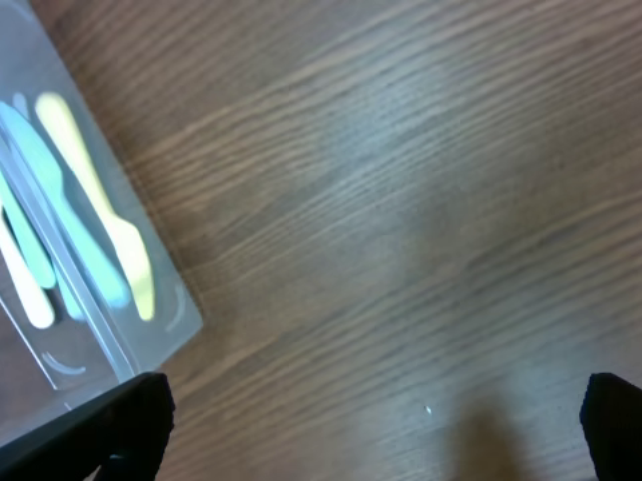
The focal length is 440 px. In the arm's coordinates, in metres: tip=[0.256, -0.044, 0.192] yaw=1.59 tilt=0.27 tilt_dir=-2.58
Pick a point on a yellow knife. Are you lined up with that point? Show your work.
Yellow knife: pixel (51, 107)
Going straight down, the gripper lands at: (414, 232)
Error right in the image ≈ -0.255 m
Error up in the image ≈ 0.083 m
Image right, in the arm's axes = (cos(yaw), sin(yaw)) = (cos(1.59), sin(1.59)) = (-0.019, 1.000)
Image up, in the arm's axes = (-sin(yaw), cos(yaw)) = (-1.000, -0.019)
Move = error right * image right + error up * image up = -0.255 * (-0.019, 1.000) + 0.083 * (-1.000, -0.019) = (-0.078, -0.257) m
Target = tip + move = (0.256, -0.044) + (-0.078, -0.257) = (0.178, -0.301) m
Length of the move = sqrt((-0.078)^2 + (-0.257)^2) = 0.269 m
Lined up (within 0.02 m)? 0.269 >= 0.02, so no
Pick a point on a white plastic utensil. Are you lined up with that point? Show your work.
White plastic utensil: pixel (31, 294)
Going straight down, the gripper lands at: (414, 232)
Error right in the image ≈ -0.301 m
Error up in the image ≈ -0.059 m
Image right, in the arm's axes = (cos(yaw), sin(yaw)) = (cos(1.59), sin(1.59)) = (-0.019, 1.000)
Image up, in the arm's axes = (-sin(yaw), cos(yaw)) = (-1.000, -0.019)
Move = error right * image right + error up * image up = -0.301 * (-0.019, 1.000) + (-0.059) * (-1.000, -0.019) = (0.065, -0.300) m
Target = tip + move = (0.256, -0.044) + (0.065, -0.300) = (0.321, -0.344) m
Length of the move = sqrt(0.065^2 + (-0.300)^2) = 0.307 m
Lined up (within 0.02 m)? 0.307 >= 0.02, so no
